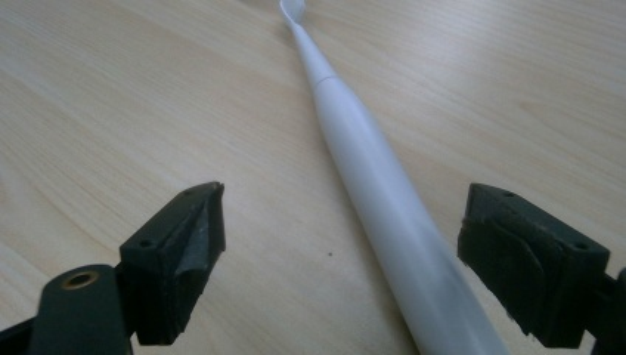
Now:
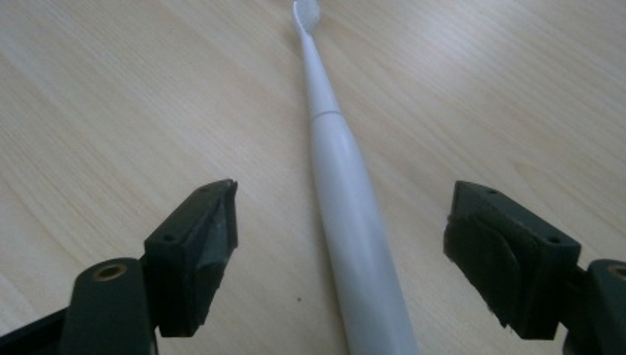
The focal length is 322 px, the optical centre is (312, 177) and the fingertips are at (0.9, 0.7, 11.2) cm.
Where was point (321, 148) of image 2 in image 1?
[327, 110]
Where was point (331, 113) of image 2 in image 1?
[330, 78]
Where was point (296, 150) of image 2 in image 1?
[304, 123]
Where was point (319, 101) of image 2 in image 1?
[316, 70]
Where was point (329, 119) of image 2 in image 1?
[329, 83]
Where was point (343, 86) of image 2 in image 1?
[337, 64]
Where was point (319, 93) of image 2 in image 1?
[315, 64]
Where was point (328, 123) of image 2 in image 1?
[329, 87]
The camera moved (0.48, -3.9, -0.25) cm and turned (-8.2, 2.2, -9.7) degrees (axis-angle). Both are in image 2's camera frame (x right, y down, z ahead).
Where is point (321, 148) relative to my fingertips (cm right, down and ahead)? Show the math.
In image 1: (327, 110)
Lens distortion: small
Corrected for the turn = (327, 110) rotated by (8.2, -2.2, 9.7) degrees = (331, 63)
Shift in y = 63 - 148 = -85 px
Pixels from centre = 63 - 177 = -114 px
Depth = (focal length * move down - pixels from centre * move ahead) / shift = (322 * (-3.9) - (-114) * (-0.25)) / (-85) = (-1255.8 - 28.5) / (-85) = -1284.3 / (-85) = 15.1 cm
Right of the camera = (x - centre x) * depth / focal length = (321 - 312) * 15.1 / 322 = 0.4 cm
Down from the camera = (y - centre y) * depth / focal length = (148 - 177) * 15.1 / 322 = -1.4 cm
Offset = (right, down, depth) - fingertips = (0.4, -1.4, 15.1) - (0.9, 0.7, 11.2) = (-0.5, -2.1, 3.9) cm
Between the fingers? no
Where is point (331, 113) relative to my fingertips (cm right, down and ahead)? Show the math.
In image 1: (330, 78)
Lens distortion: small
Corrected for the turn = (330, 78) rotated by (8.2, -2.2, 9.7) degrees = (340, 29)
Shift in y = 29 - 113 = -84 px
Pixels from centre = 29 - 177 = -148 px
Depth = (focal length * move down - pixels from centre * move ahead) / shift = (322 * (-3.9) - (-148) * (-0.25)) / (-84) = (-1255.8 - 37) / (-84) = -1292.8 / (-84) = 15.4 cm
Right of the camera = (x - centre x) * depth / focal length = (331 - 312) * 15.4 / 322 = 0.9 cm
Down from the camera = (y - centre y) * depth / focal length = (113 - 177) * 15.4 / 322 = -3.1 cm
Offset = (right, down, depth) - fingertips = (0.9, -3.1, 15.4) - (0.9, 0.7, 11.2) = (0.0, -3.8, 4.2) cm
Between the fingers? no
